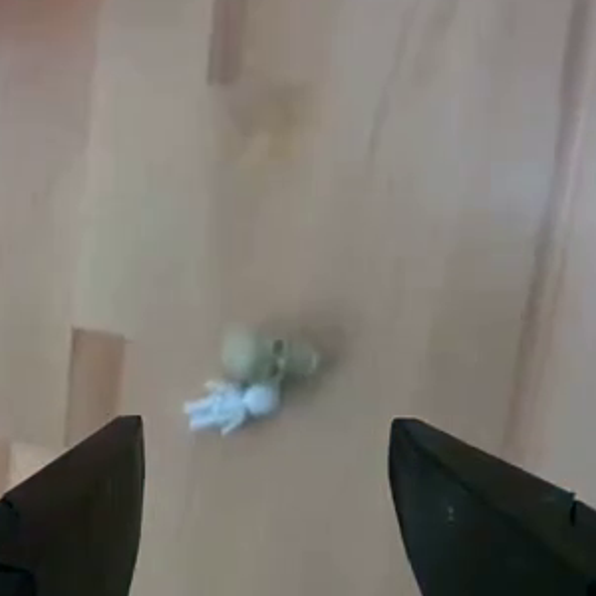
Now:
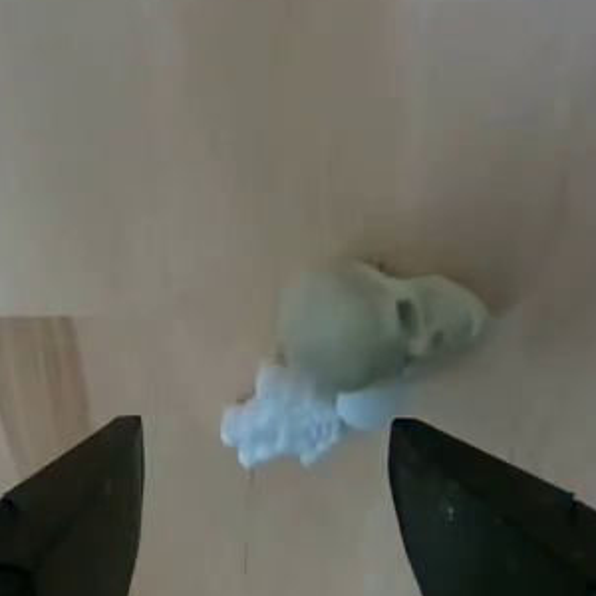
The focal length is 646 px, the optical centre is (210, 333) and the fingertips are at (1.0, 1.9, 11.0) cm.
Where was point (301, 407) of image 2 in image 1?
[226, 396]
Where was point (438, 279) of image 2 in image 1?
[298, 336]
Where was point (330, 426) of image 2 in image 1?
[240, 410]
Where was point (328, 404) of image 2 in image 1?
[241, 397]
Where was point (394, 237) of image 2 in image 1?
[284, 313]
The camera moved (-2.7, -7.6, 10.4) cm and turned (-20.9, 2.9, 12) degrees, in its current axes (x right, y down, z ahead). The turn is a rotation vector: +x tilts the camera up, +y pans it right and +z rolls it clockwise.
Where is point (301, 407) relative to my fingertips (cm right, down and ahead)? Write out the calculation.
In image 1: (226, 396)
Lens distortion: small
Corrected for the turn = (226, 396) rotated by (20.9, -2.9, -12) degrees = (181, 156)
Shift in y = 156 - 407 = -251 px
Pixels from centre = 156 - 333 = -177 px
Depth = (focal length * move down - pixels from centre * move ahead) / shift = (646 * (-7.6) - (-177) * 10.4) / (-251) = (-4909.6 - (-1840.8)) / (-251) = -3068.8 / (-251) = 12.2 cm
Right of the camera = (x - centre x) * depth / focal length = (301 - 210) * 12.2 / 646 = 1.7 cm
Down from the camera = (y - centre y) * depth / focal length = (407 - 333) * 12.2 / 646 = 1.4 cm
Offset = (right, down, depth) - fingertips = (1.7, 1.4, 12.2) - (1.0, 1.9, 11.0) = (0.7, -0.5, 1.2) cm
Between the fingers? maybe
